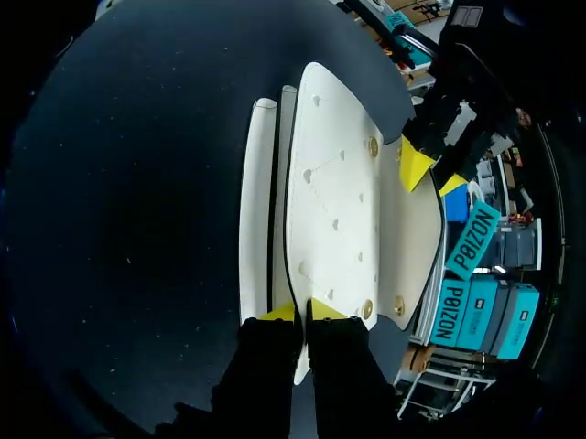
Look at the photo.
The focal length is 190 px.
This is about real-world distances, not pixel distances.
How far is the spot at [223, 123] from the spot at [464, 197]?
96.2 centimetres
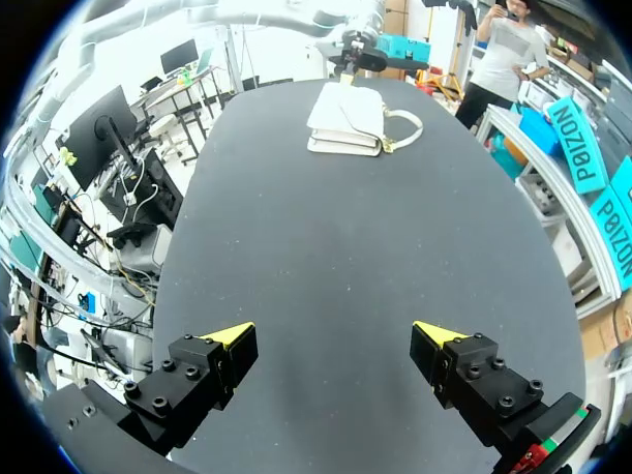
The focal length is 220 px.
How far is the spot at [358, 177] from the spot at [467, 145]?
32.3 centimetres
